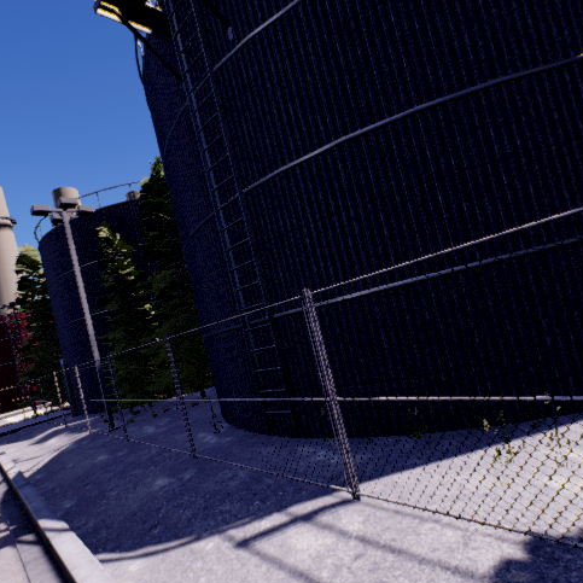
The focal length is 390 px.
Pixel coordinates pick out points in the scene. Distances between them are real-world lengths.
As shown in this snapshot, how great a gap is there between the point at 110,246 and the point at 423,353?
19.1 meters

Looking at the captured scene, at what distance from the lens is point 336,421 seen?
5631 mm

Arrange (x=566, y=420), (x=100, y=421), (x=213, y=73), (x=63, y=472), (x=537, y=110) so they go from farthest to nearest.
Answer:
(x=100, y=421)
(x=63, y=472)
(x=213, y=73)
(x=537, y=110)
(x=566, y=420)

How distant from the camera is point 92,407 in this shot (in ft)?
78.9

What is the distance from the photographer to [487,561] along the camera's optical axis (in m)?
3.74

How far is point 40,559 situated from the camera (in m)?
5.99

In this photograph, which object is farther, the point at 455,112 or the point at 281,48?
the point at 281,48

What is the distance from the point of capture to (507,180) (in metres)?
7.16

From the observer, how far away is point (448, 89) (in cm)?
740

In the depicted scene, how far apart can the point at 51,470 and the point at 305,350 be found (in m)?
10.7

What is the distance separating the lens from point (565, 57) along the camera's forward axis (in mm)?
7206

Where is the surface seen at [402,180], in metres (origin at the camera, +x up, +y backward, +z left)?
(2.12, -7.60, -2.12)

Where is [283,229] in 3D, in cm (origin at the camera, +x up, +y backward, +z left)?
(137, -881, 20)

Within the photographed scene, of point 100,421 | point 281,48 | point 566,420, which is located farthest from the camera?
point 100,421

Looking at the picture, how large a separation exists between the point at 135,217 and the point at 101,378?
1097cm

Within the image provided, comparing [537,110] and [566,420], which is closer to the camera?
[566,420]

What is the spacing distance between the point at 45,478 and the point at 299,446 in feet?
30.7

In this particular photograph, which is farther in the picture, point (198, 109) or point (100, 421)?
point (100, 421)

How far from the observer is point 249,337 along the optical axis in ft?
31.0

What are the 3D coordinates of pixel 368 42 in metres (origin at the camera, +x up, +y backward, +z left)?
(4.82, -7.80, -1.49)

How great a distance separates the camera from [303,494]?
6090mm

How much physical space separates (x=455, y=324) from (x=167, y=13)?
33.4 ft

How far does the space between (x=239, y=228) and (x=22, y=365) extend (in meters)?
51.6
